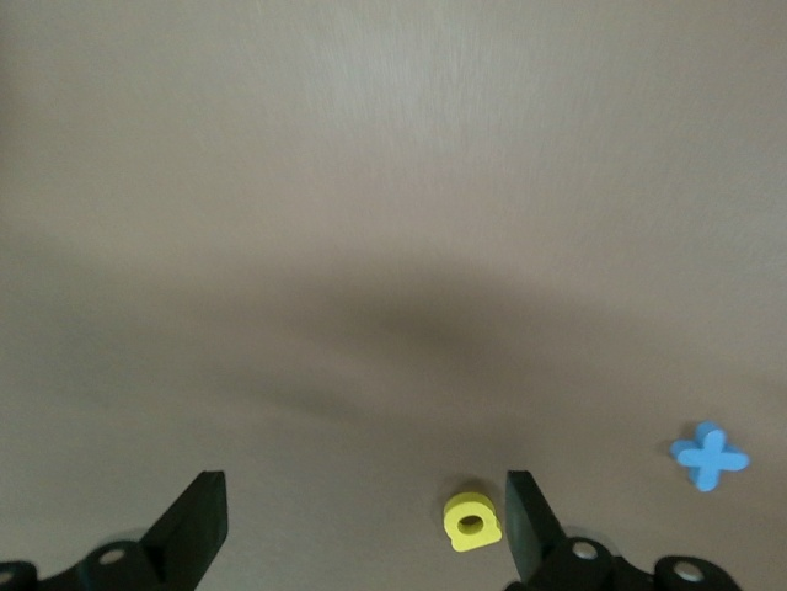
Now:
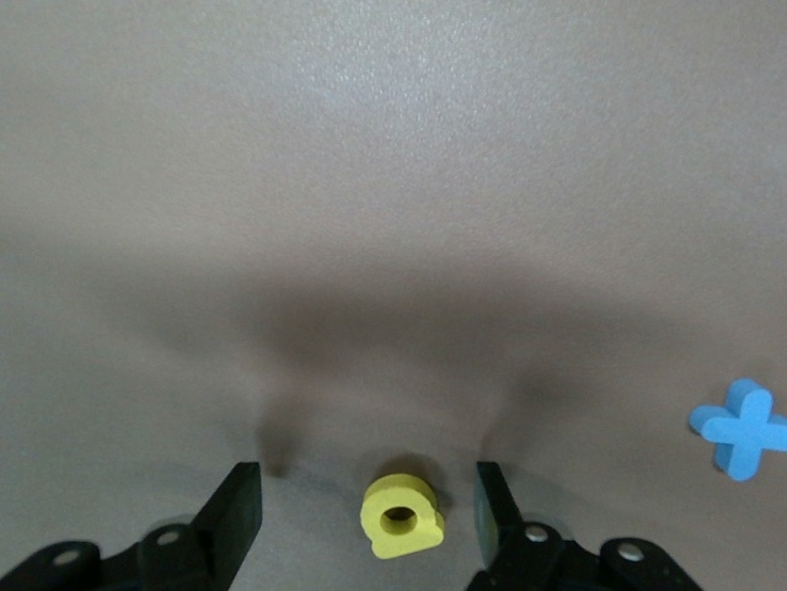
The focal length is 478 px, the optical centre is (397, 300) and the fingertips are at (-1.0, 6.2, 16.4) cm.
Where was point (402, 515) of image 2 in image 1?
[472, 521]
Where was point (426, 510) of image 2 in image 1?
[489, 517]
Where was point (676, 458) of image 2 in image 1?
[662, 476]
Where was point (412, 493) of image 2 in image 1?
[480, 505]
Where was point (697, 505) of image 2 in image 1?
[677, 508]
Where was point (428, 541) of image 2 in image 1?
[491, 538]
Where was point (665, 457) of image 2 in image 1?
[654, 476]
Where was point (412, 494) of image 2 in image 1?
[480, 506]
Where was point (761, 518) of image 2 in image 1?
[722, 516]
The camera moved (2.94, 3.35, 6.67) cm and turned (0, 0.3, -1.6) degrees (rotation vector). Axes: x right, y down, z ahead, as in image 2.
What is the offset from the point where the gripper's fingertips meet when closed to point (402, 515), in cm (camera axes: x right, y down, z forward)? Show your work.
Same point in image 1: (472, 521)
Lens distortion: small
Without the rotation = (472, 521) rotated by (0, -0.3, 1.6) degrees = (463, 523)
Parallax in x = 463 - 402 = 61 px
Pixels from centre = 463 - 397 = 66 px
Depth = (focal length * move right - pixels from centre * move ahead) / parallax = (478 * 2.94 - 66 * 6.67) / 61 = (1405.32 - 440.22) / 61 = 965.1 / 61 = 15.8 cm
Right of the camera = (x - centre x) * depth / focal length = (402 - 397) * 15.8 / 478 = 0.2 cm
Down from the camera = (y - centre y) * depth / focal length = (515 - 300) * 15.8 / 478 = 7.1 cm
From the fingertips = (right, down, depth) - fingertips = (0.2, 7.1, 15.8) - (-1.0, 6.2, 16.4) = (1.2, 0.9, -0.6) cm
Would closing now pinch that exact spot? yes
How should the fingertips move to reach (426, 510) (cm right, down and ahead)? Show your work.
Same point in image 1: (489, 517)
Lens distortion: small
Without the rotation = (489, 517) rotated by (0, -0.3, 1.6) degrees = (480, 519)
Parallax in x = 480 - 426 = 54 px
Pixels from centre = 480 - 397 = 83 px
Depth = (focal length * move right - pixels from centre * move ahead) / parallax = (478 * 2.94 - 83 * 6.67) / 54 = (1405.32 - 553.61) / 54 = 851.71 / 54 = 15.8 cm
Right of the camera = (x - centre x) * depth / focal length = (426 - 397) * 15.8 / 478 = 1.0 cm
Down from the camera = (y - centre y) * depth / focal length = (510 - 300) * 15.8 / 478 = 6.9 cm
From the fingertips = (right, down, depth) - fingertips = (1.0, 6.9, 15.8) - (-1.0, 6.2, 16.4) = (2.0, 0.7, -0.6) cm
Would closing now pinch that exact spot? yes
